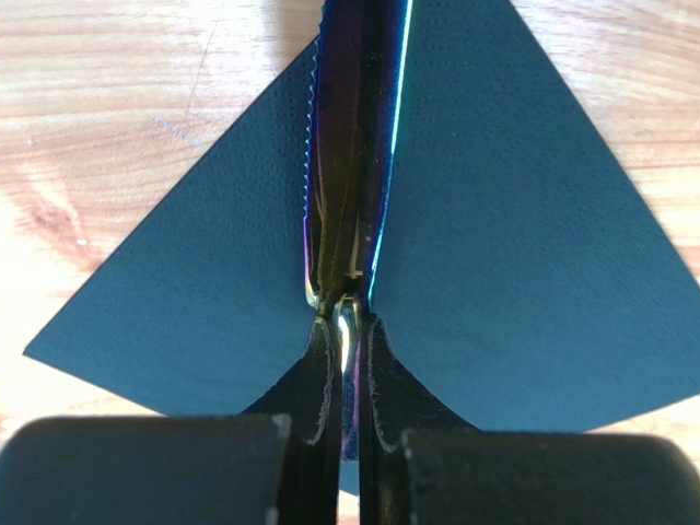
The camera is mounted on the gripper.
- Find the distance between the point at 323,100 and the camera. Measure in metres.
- 0.106 metres
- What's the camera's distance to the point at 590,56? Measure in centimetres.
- 10.0 centimetres
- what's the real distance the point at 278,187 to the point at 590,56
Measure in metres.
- 0.079 metres
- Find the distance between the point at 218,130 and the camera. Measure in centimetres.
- 11.5 centimetres
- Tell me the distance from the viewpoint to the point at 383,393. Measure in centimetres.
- 8.5 centimetres
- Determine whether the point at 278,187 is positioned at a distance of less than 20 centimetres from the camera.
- Yes
